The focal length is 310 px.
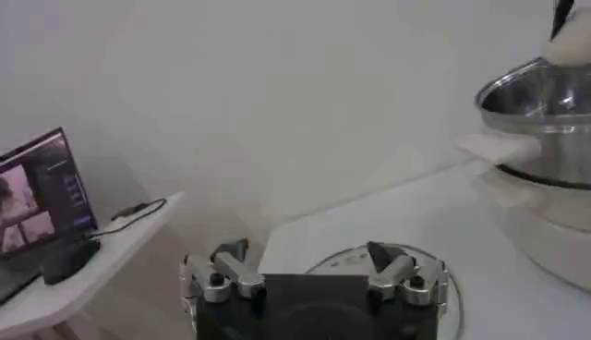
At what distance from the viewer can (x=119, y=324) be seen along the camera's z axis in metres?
1.107

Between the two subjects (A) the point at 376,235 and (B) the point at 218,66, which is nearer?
(A) the point at 376,235

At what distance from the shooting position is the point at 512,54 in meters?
0.612

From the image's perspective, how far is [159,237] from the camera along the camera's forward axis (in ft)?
3.002

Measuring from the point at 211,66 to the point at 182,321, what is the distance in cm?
87.3

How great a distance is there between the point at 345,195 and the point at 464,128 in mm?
312

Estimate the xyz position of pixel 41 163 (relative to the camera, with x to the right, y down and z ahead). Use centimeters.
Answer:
(-61.0, -1.5, 73.0)

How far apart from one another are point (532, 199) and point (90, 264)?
2.093 feet

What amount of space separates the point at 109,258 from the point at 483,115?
0.589 metres

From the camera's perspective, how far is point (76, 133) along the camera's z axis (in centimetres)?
81.2

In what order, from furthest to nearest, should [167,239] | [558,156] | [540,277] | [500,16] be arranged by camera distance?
[167,239]
[500,16]
[540,277]
[558,156]

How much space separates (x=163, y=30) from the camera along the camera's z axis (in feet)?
2.229

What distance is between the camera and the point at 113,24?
689 millimetres

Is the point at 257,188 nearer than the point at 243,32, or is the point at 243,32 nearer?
the point at 243,32

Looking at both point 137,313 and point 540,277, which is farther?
point 137,313

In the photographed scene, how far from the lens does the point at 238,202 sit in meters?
0.832

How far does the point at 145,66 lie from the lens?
0.717m

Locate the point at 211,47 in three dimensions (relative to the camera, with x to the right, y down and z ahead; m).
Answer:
(-0.183, -0.275, 0.682)

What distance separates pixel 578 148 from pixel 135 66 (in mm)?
806

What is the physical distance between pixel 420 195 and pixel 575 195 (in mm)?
389

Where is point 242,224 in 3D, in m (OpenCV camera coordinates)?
(-0.144, 0.151, 0.858)

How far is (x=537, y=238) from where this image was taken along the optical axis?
353mm

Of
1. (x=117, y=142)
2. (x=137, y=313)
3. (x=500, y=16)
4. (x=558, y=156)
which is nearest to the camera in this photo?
(x=558, y=156)
